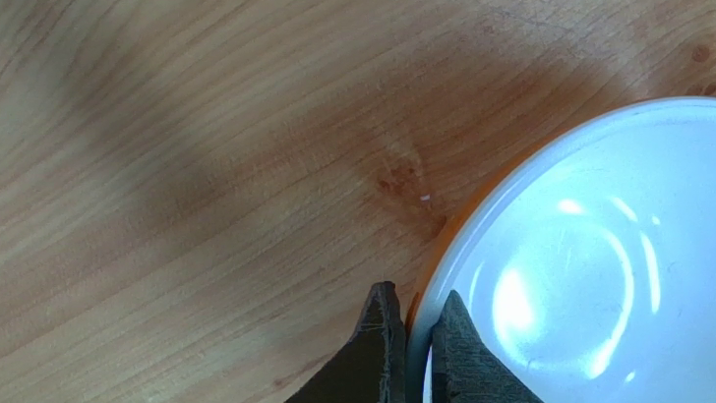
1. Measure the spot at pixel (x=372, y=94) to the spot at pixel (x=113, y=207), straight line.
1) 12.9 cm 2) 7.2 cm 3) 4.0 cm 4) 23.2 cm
2
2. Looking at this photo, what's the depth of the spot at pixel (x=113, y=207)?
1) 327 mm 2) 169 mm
2
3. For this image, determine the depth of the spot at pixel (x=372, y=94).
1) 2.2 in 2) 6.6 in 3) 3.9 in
2
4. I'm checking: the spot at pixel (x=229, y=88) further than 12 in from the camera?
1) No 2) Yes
1
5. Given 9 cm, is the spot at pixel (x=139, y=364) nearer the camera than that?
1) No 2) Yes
1
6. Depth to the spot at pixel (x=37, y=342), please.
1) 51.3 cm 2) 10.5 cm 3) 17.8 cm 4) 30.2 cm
3
